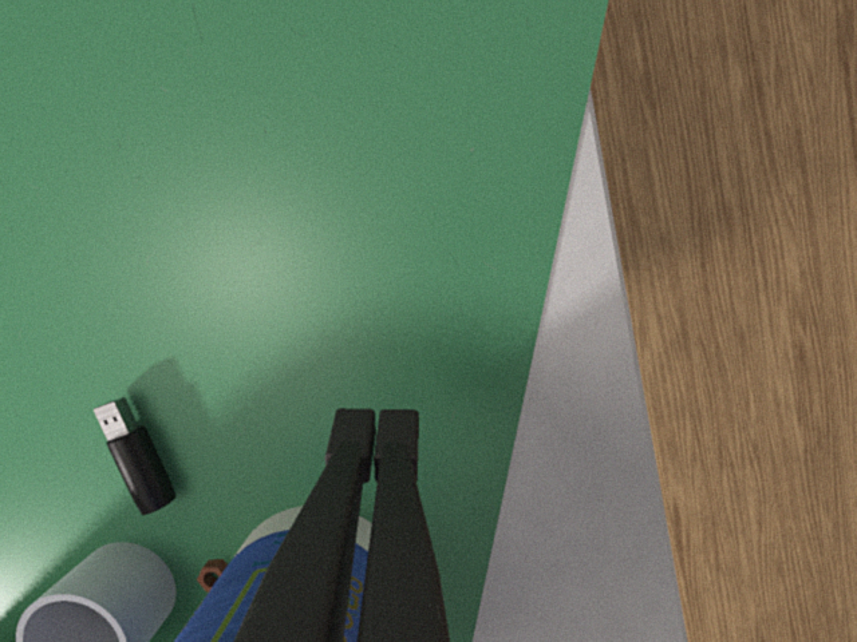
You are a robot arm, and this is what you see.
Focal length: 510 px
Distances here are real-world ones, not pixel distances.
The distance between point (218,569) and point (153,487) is 3.9 centimetres.
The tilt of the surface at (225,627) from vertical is 0°.
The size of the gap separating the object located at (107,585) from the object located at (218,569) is 1.2 centimetres.
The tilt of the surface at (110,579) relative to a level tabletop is 90°.
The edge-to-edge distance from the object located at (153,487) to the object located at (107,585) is 2.0 centimetres.
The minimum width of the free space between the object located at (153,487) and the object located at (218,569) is 2.8 centimetres.
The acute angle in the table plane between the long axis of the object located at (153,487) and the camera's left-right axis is 70°.
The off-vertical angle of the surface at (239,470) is 90°.
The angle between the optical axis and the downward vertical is 10°.
